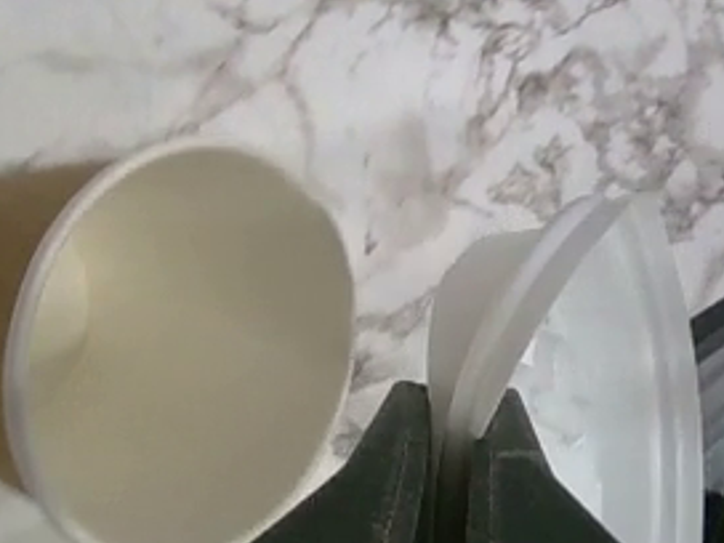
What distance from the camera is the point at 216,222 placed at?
249mm

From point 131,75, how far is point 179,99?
1.8cm

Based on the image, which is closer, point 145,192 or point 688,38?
point 145,192

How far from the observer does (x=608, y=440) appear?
18.2cm

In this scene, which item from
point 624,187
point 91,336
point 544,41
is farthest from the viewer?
point 624,187

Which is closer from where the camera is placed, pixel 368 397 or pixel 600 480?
pixel 600 480

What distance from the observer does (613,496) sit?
0.181 m

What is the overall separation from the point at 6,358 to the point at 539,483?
0.378ft

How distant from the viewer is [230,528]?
23.0 centimetres

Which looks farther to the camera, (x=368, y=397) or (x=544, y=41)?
(x=544, y=41)

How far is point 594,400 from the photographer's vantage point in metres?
0.179

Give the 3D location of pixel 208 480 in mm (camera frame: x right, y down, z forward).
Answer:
(-34, 48, 245)

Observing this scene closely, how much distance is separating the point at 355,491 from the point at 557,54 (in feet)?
1.352

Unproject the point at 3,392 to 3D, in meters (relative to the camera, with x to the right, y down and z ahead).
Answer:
(-0.060, 0.021, 0.188)

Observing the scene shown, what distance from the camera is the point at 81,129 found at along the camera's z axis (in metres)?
0.298

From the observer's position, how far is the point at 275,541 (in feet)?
0.299

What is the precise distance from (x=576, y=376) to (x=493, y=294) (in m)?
0.042

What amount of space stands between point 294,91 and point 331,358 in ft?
0.446

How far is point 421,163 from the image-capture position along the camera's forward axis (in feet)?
1.360

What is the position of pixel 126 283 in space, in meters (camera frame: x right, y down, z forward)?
(-0.062, 0.003, 0.288)

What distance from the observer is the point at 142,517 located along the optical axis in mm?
229

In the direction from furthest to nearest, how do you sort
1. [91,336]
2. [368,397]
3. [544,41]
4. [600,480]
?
[544,41], [368,397], [91,336], [600,480]

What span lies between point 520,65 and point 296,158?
0.478 ft
